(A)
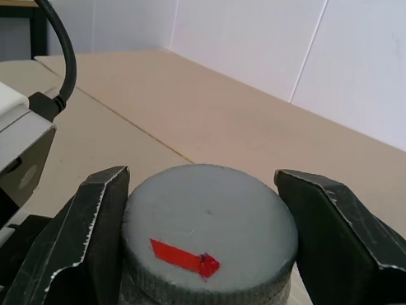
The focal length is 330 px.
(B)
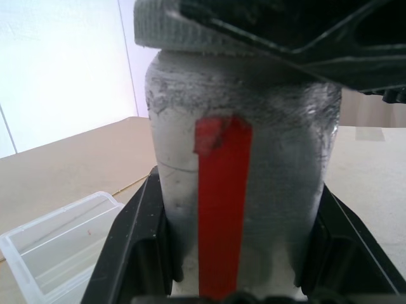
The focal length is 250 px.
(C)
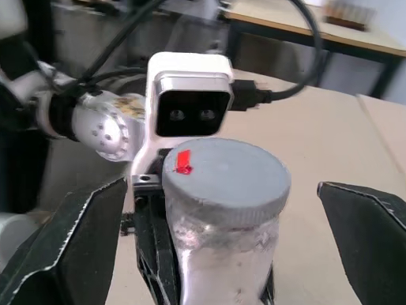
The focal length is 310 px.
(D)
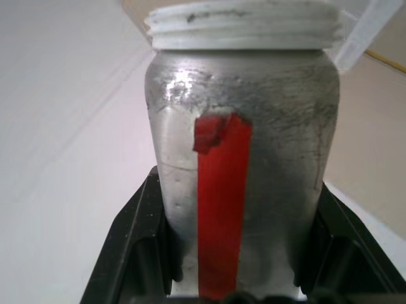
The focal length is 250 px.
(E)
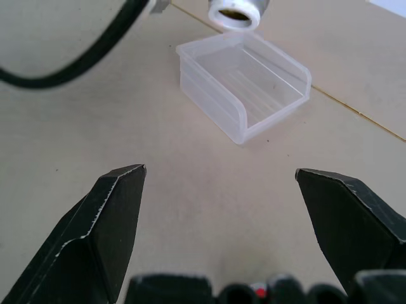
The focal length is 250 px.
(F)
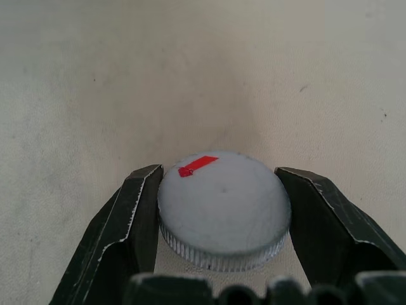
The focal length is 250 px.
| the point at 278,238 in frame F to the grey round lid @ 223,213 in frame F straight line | 1.8 cm. |
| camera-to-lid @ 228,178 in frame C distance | 10.9 cm. |
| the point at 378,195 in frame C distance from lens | 7.7 cm. |
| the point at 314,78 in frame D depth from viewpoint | 5.5 cm. |
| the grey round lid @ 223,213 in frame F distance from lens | 7.8 cm. |
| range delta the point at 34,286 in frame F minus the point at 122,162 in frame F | -2.5 cm. |
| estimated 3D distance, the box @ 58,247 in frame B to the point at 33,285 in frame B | 8.3 cm. |
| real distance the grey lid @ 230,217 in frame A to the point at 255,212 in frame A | 0.7 cm. |
